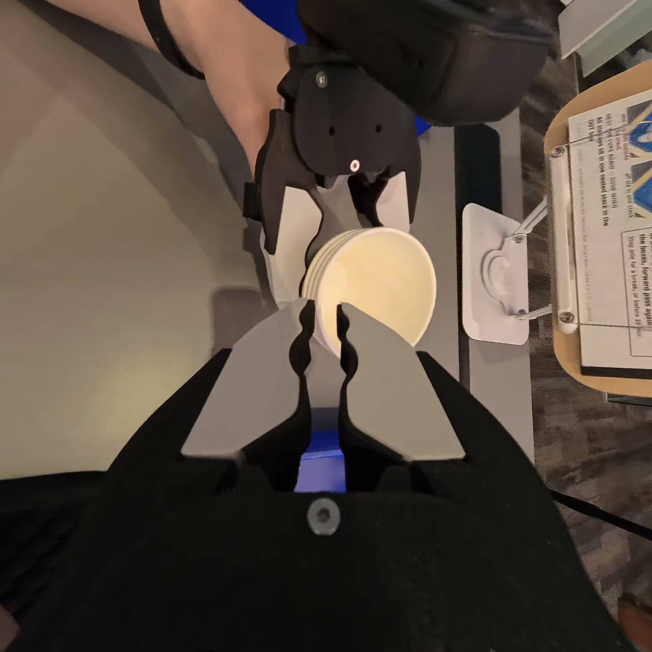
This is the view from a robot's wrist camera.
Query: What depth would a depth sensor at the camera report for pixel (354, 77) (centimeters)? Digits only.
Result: 13.6
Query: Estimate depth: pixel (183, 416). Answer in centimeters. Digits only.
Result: 7.0
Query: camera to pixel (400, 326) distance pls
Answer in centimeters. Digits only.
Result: 20.3
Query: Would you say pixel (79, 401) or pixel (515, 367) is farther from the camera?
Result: pixel (515, 367)
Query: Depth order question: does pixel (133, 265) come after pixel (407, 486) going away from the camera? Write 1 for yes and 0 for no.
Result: 1
